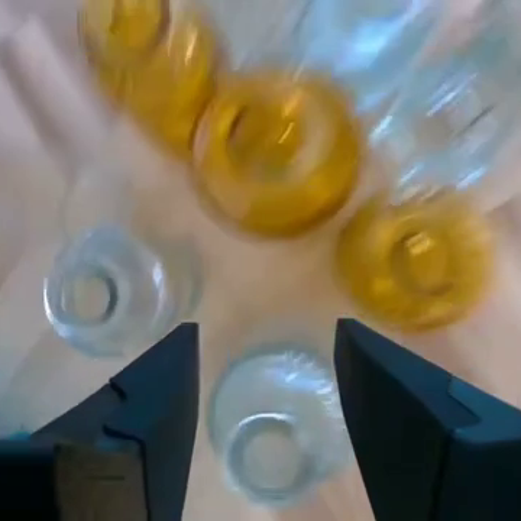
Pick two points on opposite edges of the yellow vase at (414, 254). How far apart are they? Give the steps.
True size ~ 5.1 cm
Edge pixels: (408, 198), (422, 329)
Size in pixels = sqrt((422 - 408)**2 + (329 - 198)**2) = 132 px
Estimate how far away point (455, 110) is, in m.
0.246
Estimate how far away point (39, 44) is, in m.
0.335
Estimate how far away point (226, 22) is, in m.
0.266
